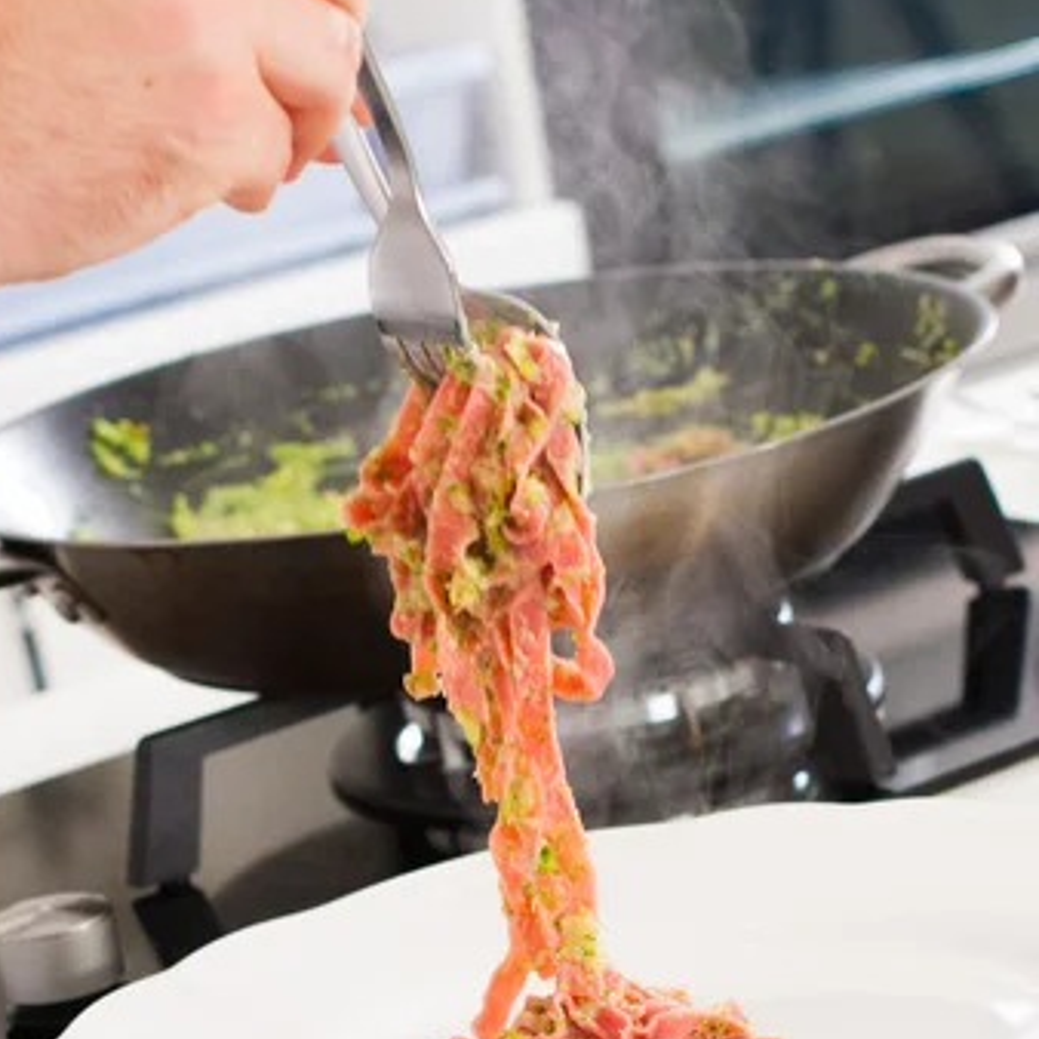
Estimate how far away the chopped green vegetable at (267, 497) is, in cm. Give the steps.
Opposite edges: (175, 494), (354, 480)
Actual size ≈ 6.4 cm
Size in the image = √((354 - 175)² + (494 - 480)²) = 180 px
Focal length ≈ 4880 px
Distance = focal length × actual size / size in the image = 4880 × 6.4 / 180 = 173.5 cm
